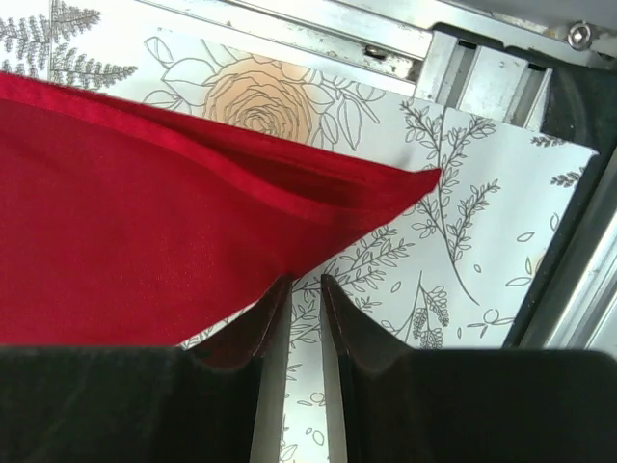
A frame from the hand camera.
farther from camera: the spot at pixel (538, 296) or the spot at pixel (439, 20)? the spot at pixel (538, 296)
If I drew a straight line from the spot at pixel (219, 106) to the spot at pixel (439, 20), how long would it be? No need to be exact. about 89mm
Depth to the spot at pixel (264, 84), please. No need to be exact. about 131mm
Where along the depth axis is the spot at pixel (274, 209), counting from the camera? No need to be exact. about 141mm
